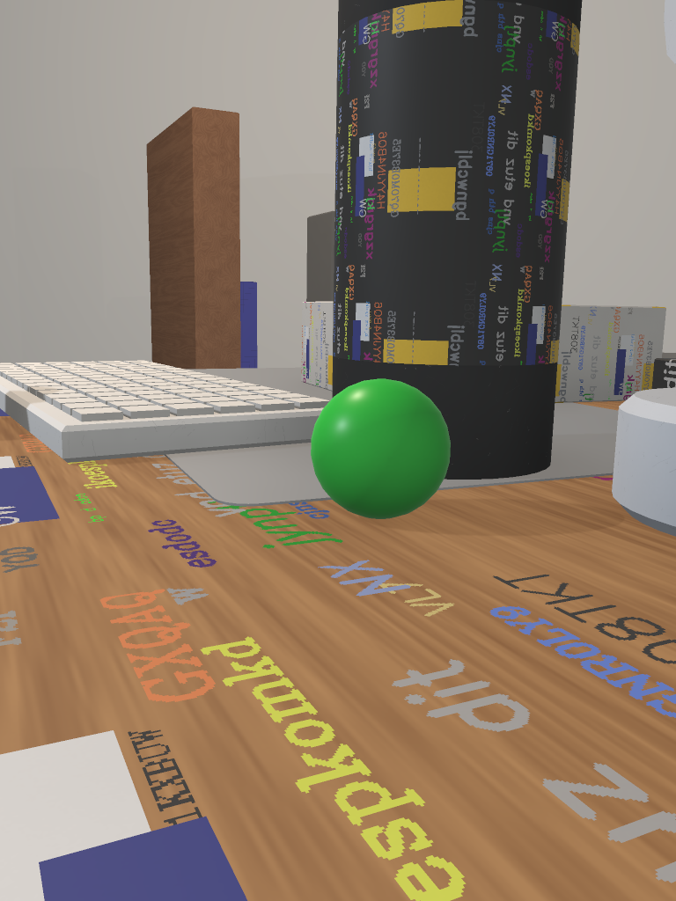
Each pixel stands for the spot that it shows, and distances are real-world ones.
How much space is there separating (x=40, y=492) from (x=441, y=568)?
137 millimetres

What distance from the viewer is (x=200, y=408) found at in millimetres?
322

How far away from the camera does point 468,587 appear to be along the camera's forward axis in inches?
6.66

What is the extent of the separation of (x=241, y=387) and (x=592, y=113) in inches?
140.43

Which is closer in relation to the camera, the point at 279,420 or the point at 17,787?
the point at 17,787

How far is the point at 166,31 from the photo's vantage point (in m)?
3.813

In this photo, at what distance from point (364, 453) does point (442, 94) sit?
0.128 metres

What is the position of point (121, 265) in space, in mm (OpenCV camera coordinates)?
(-1135, -973, 4079)

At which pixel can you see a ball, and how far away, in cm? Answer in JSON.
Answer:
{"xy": [380, 449], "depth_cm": 20.2}

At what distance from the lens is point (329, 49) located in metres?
3.651

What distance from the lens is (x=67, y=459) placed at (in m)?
0.289

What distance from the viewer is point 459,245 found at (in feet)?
0.848

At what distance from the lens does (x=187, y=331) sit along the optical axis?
249.1 cm

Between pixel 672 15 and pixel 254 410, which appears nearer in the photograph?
pixel 672 15

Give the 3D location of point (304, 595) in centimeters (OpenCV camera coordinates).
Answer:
(-0.7, 3.0, 16.3)

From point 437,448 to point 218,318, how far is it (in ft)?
7.555

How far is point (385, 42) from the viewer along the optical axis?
10.10 inches
